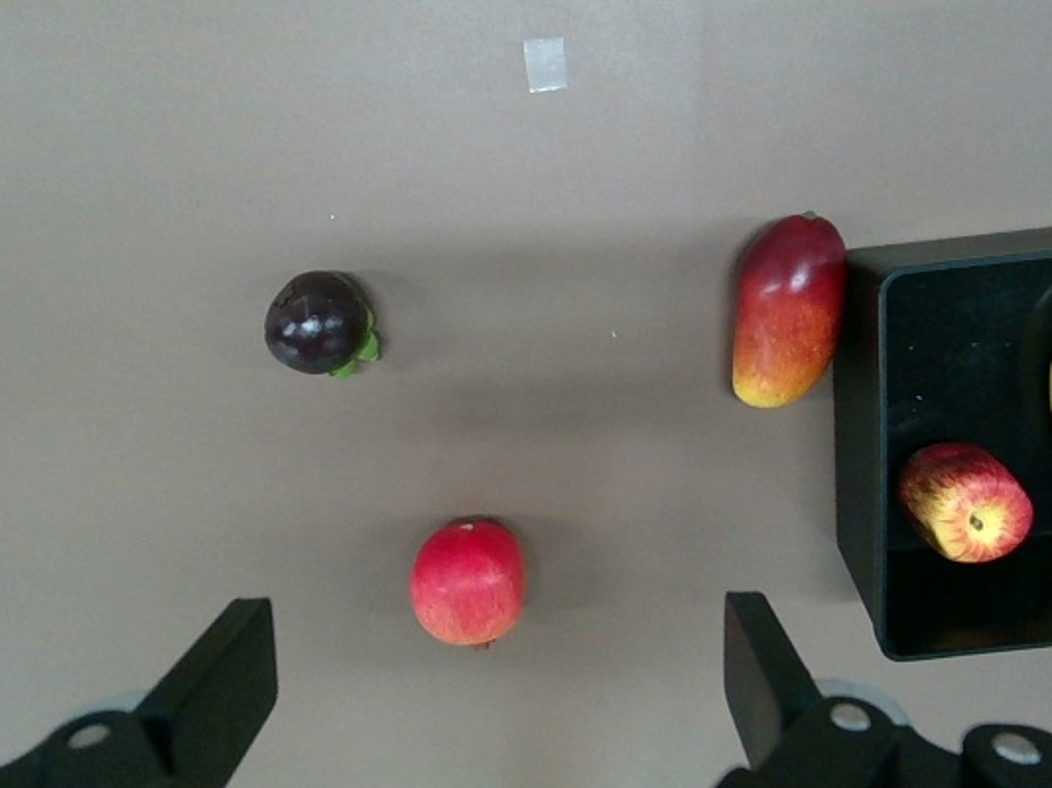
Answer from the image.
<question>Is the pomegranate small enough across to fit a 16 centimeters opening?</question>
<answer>yes</answer>
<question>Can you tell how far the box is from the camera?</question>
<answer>The box appears at a camera distance of 45.1 centimeters.</answer>
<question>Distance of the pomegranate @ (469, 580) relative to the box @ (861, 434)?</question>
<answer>The segment joining the box and the pomegranate has a length of 25.5 centimeters.</answer>
